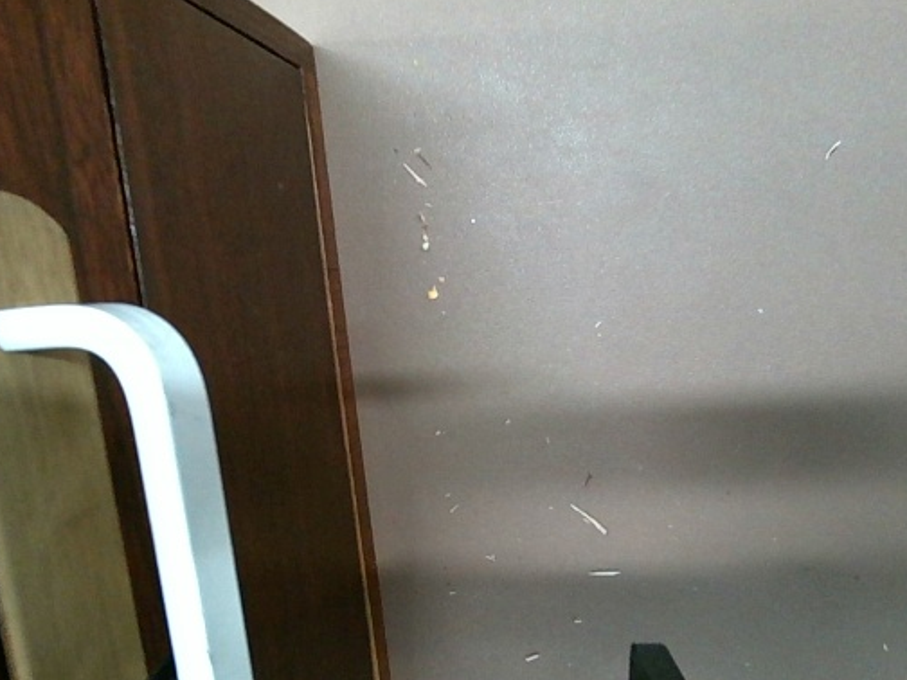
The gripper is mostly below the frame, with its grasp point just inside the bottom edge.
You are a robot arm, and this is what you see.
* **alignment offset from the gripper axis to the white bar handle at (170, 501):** left: 42 mm, then up: 49 mm
